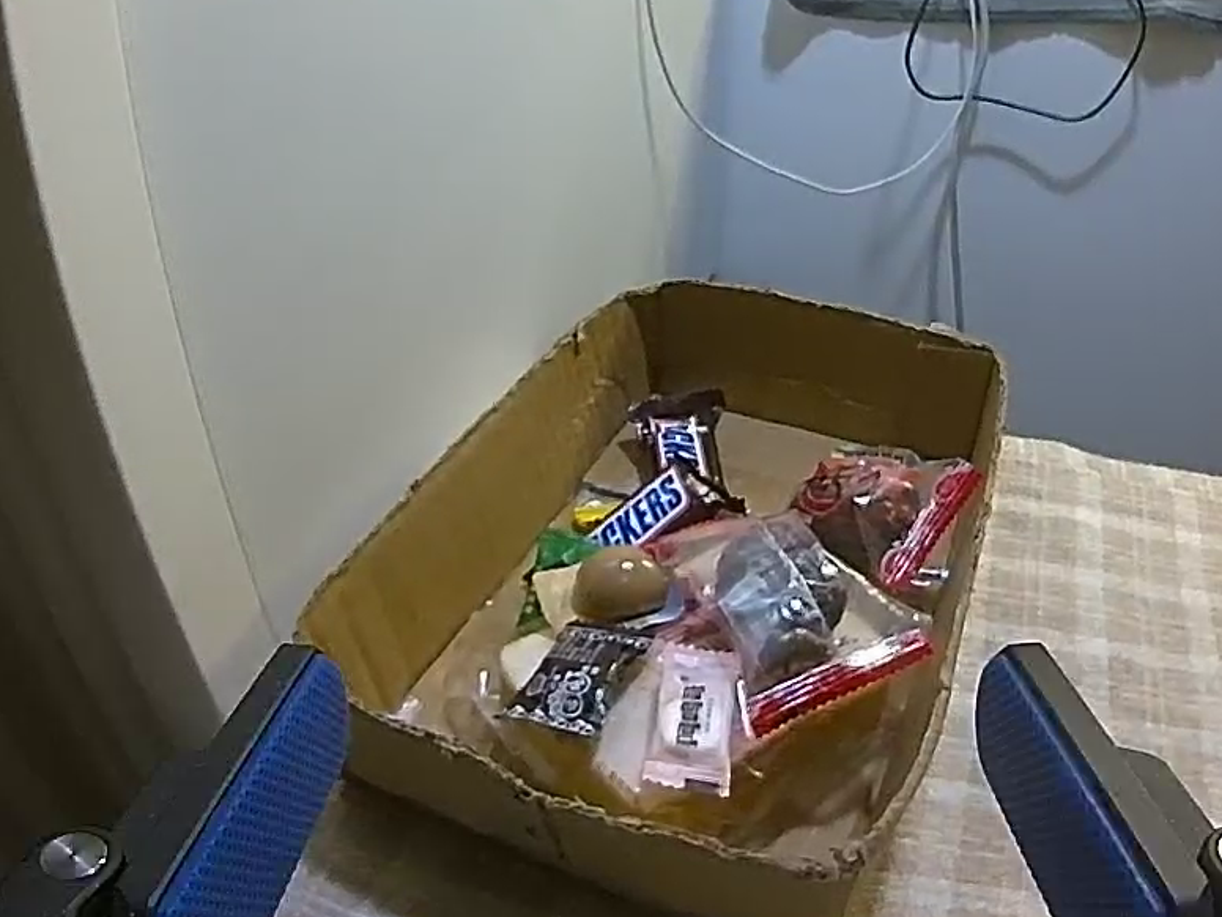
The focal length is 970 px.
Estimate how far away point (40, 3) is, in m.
0.17
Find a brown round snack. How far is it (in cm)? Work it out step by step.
Position in the image: (614, 583)
Endpoints: (573, 585), (670, 585)
Apparent span = 670 − 573 = 97 px
Real span ≈ 2.9 cm
Depth = focal length × real span ÷ apparent span = 970 × 2.9 ÷ 97 = 29.0 cm
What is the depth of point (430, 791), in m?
0.24
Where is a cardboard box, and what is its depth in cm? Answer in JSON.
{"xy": [851, 377], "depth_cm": 42.3}
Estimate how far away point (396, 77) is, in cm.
33.1
